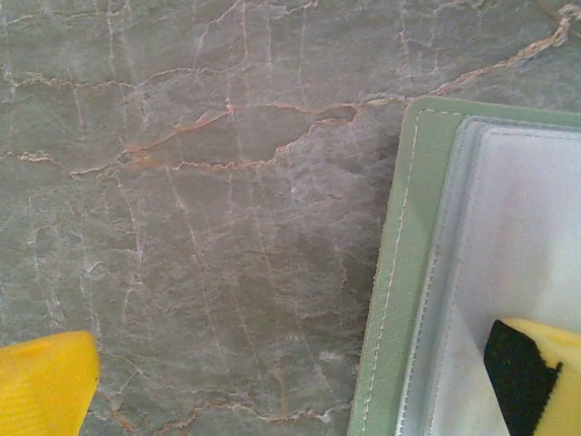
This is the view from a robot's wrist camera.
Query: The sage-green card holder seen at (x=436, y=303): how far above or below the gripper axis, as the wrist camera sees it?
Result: up: 0.2 cm
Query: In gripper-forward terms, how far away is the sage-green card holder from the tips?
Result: ~1.1 cm
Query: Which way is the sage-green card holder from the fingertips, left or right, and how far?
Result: right: 3.7 cm
